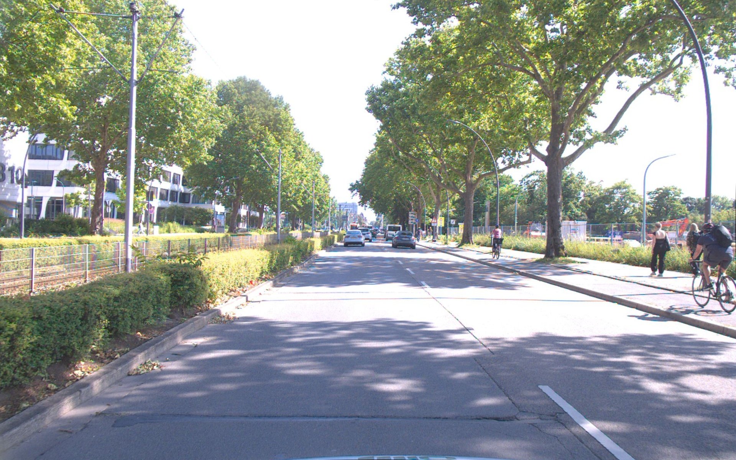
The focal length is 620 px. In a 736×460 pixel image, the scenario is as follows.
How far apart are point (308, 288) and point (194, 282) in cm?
700

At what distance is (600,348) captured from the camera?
8431 mm

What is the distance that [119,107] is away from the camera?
4433cm

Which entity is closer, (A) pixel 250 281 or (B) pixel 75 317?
(B) pixel 75 317

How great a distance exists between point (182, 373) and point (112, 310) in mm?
1001

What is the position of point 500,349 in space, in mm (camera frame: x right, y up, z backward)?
(1654, -1542, -8102)

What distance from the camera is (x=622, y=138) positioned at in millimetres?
26845

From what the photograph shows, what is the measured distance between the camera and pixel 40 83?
2934 cm

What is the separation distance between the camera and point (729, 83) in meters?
29.9

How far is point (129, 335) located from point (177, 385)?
58.7 inches

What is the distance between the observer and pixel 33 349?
5.01 m

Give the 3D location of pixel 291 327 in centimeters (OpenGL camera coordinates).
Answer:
(-131, -153, -982)

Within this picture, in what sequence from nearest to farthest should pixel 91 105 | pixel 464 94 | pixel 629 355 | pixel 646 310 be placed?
1. pixel 629 355
2. pixel 646 310
3. pixel 464 94
4. pixel 91 105

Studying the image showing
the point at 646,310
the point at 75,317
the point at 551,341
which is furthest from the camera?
the point at 646,310

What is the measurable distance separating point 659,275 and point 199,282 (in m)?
16.2

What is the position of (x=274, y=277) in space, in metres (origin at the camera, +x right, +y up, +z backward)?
(-2.93, -1.44, -18.25)

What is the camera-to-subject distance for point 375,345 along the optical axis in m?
8.27

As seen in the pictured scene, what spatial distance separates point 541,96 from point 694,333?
21.1 m

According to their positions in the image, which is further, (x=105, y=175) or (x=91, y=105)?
(x=105, y=175)

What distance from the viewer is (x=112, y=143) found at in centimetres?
5689

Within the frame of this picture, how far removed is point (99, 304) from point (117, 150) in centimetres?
5784

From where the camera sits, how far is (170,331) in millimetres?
8771

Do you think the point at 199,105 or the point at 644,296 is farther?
the point at 199,105
